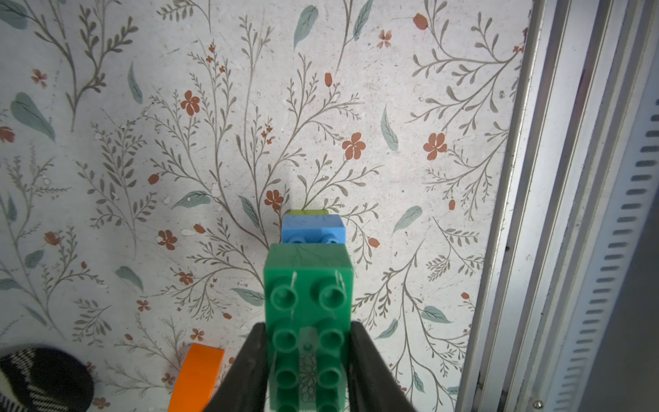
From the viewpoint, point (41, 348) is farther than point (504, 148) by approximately 3 centimetres.
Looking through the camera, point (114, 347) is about 22 centimetres away.
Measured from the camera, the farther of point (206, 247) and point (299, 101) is point (206, 247).
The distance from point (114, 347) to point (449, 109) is 35 centimetres.
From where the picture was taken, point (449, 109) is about 17 centimetres away.
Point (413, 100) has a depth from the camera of 17 centimetres.
